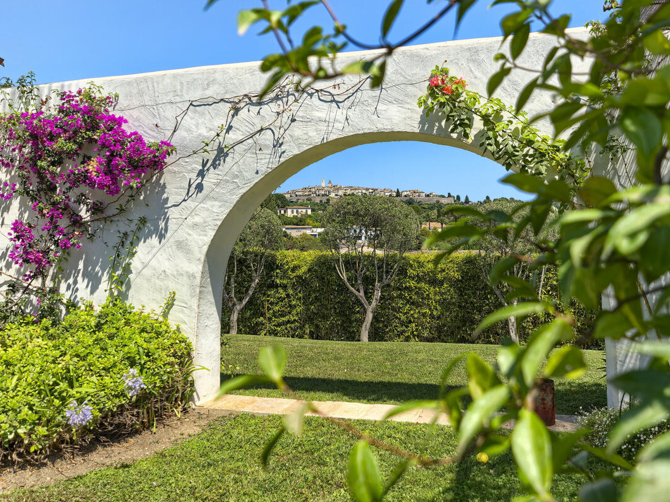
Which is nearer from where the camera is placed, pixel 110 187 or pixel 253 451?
pixel 253 451

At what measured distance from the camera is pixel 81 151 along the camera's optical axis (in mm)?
4824

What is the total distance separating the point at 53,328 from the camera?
440 centimetres

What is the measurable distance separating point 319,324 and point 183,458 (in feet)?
26.1

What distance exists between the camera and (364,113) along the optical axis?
421 cm

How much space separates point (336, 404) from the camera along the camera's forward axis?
188 inches

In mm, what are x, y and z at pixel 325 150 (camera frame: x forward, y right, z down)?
(4481, -90, -927)

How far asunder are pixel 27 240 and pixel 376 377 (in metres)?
4.26

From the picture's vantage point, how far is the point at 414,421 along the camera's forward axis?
4.22m

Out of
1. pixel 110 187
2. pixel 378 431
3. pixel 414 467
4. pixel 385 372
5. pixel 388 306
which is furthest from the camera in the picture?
pixel 388 306

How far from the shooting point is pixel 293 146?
4.35m

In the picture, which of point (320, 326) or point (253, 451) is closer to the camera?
point (253, 451)

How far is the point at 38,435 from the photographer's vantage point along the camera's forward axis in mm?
3224

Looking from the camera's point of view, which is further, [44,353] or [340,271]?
[340,271]

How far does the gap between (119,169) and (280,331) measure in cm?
760

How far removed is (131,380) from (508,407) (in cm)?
373

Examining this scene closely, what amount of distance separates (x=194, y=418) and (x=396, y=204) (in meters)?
8.05

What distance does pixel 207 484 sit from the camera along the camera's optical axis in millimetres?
3081

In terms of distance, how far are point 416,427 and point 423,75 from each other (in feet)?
9.72

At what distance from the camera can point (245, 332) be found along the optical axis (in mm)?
12023

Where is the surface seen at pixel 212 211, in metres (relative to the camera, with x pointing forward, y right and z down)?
(4.54, -1.14, -0.37)

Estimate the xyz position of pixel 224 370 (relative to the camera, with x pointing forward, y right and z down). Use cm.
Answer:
(515, -116, 126)

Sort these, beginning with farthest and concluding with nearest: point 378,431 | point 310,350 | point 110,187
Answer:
point 310,350 → point 110,187 → point 378,431
